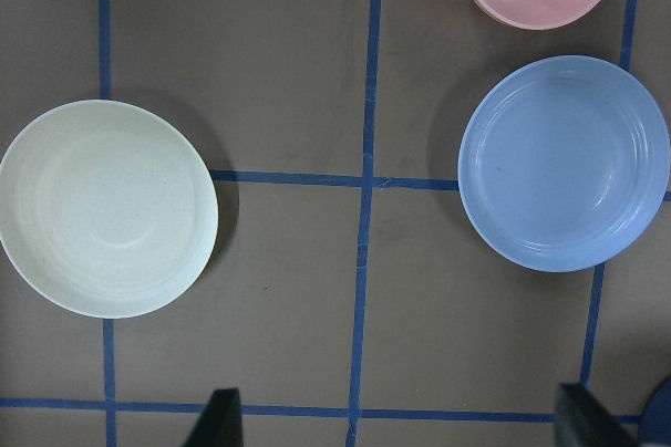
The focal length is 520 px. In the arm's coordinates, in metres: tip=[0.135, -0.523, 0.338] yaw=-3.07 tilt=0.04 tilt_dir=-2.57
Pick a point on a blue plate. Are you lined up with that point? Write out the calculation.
Blue plate: pixel (565, 163)
Spot straight below the gripper: (357, 239)
Offset right in the picture ~ 0.202 m
Offset up in the picture ~ 0.071 m
Picture right, in the arm's axes = (cos(yaw), sin(yaw)) = (cos(-3.07), sin(-3.07)) = (-0.997, -0.072)
Picture up, in the arm's axes = (-sin(yaw), cos(yaw)) = (0.072, -0.997)
Move = offset right * picture right + offset up * picture up = 0.202 * (-0.997, -0.072) + 0.071 * (0.072, -0.997) = (-0.196, -0.085) m
Target = tip + move = (0.135, -0.523) + (-0.196, -0.085) = (-0.061, -0.608) m
Length of the move = sqrt((-0.196)**2 + (-0.085)**2) = 0.214 m
Lined up (within 0.02 m)? 0.214 >= 0.02, so no
